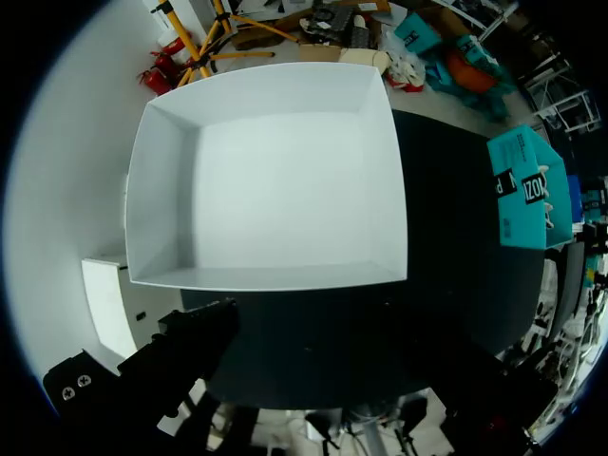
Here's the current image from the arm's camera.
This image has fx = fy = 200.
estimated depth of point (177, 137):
311 mm
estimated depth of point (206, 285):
219 mm
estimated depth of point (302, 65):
204 mm
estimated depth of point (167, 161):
293 mm
